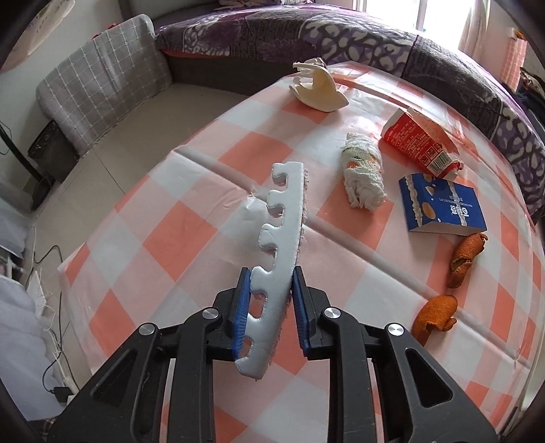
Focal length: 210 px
<question>Guess how far the surface at 193,220 is from the lens. In centimeters, please. Tell me briefly.</question>
<answer>Maybe 17.4 cm.</answer>
<question>Guess how far the surface at 353,155 is from the lens. In centimeters, please. Tell me briefly.</question>
<answer>Maybe 16.6 cm.</answer>
<question>Guess how far the surface at 407,250 is from the lens. In centimeters, please. Tell me briefly.</question>
<answer>Maybe 15.0 cm.</answer>
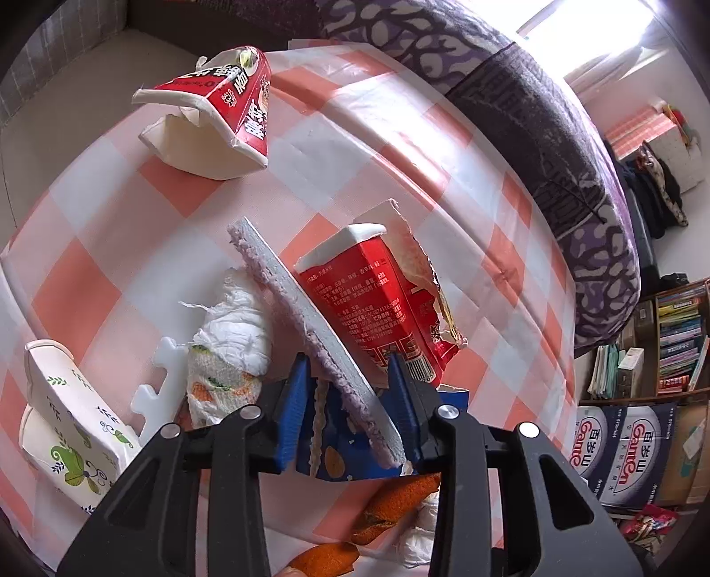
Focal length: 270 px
<question>Guess how far the surface at 497,347 is from the lens. In centimeters, please. Tell me briefly.</question>
<answer>Maybe 19.8 cm.</answer>
<question>Guess how far the surface at 446,468 is from the lens. In centimeters, please. Tell me briefly.</question>
<answer>Maybe 6.0 cm.</answer>
<question>Guess how far the surface at 365,105 is from the lens. In centimeters, please. Tell me briefly.</question>
<answer>Maybe 18.9 cm.</answer>
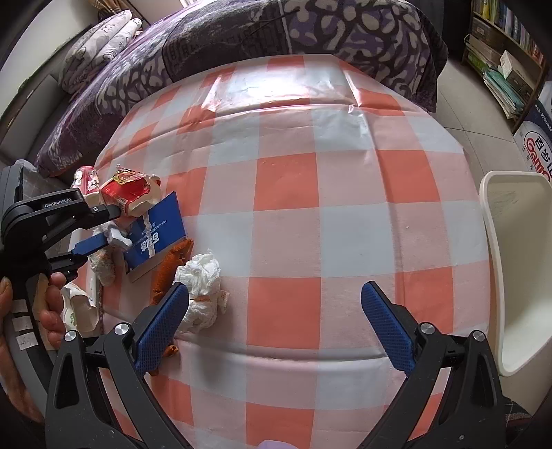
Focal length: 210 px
<question>Guess how far the surface at 166,331 is from the lens. In centimeters, please. Tell me briefly.</question>
<answer>Maybe 8.0 cm.</answer>
<question>Guess how far the surface at 369,291 is from the lens. In centimeters, please. Tell me briefly.</question>
<answer>Maybe 10.1 cm.</answer>
<question>Guess how far the surface at 269,76 is from the lens. In centimeters, please. Tell me briefly.</question>
<answer>Maybe 24.8 cm.</answer>
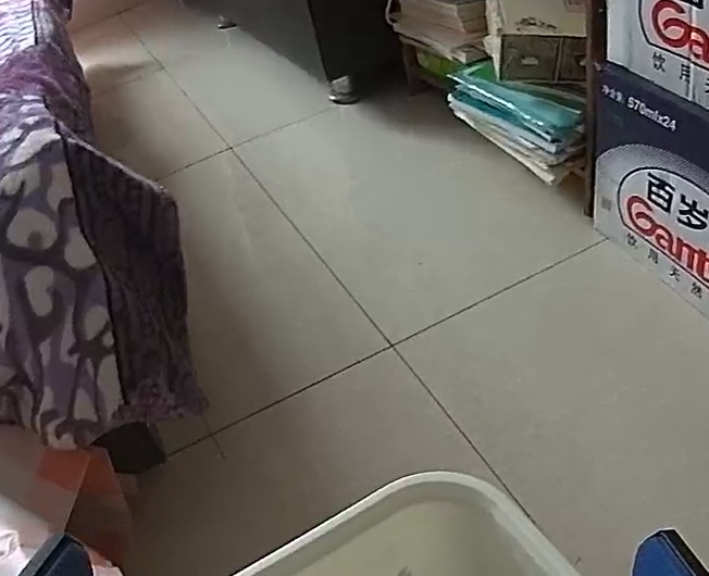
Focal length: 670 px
<question>Guess how far the surface at 657,61 is from the lens. In centimeters, please. Tell me briefly.</question>
<answer>Maybe 62.2 cm.</answer>
<question>Guess how far the surface at 569,178 is from the lens. In centimeters, please. Tell me briefly.</question>
<answer>Maybe 93.1 cm.</answer>
<question>Guess how far the surface at 552,63 is from the lens. In centimeters, please. Tell me briefly.</question>
<answer>Maybe 79.3 cm.</answer>
